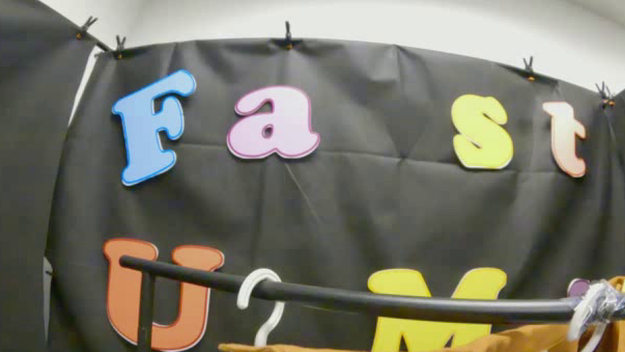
From this vantage point, how far off is the slim black rail at (433, 306)? -> Roughly 172 mm.
I need the actual distance from the surface at (357, 204) to the slim black rail at (433, 306), not the on-screen one. -> Roughly 510 mm.
does the surface at (323, 41) sit closer to the lens than the surface at (357, 204) does
True or false? -> False.
Work out how far the surface at (551, 263) is from the camera's viewpoint. -> Roughly 628 mm.
The surface at (254, 146) is how far from the camera? -> Roughly 721 mm.
What depth does the camera see the surface at (462, 36) at? -> Roughly 1255 mm.
depth from camera for the surface at (475, 304) -> Roughly 161 mm.
What's the distance to the surface at (477, 87) from the camera position? -> Roughly 783 mm.
